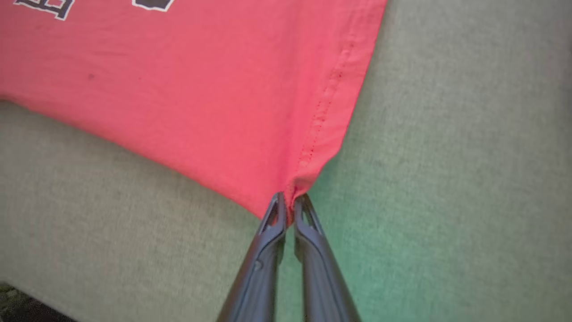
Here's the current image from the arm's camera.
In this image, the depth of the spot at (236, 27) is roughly 0.15 meters.
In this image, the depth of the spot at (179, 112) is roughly 0.15 meters.
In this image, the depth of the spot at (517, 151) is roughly 0.13 meters.
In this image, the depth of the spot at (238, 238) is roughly 0.14 meters.
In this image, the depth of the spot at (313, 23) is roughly 0.15 meters.
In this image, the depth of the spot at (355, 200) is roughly 0.14 meters.
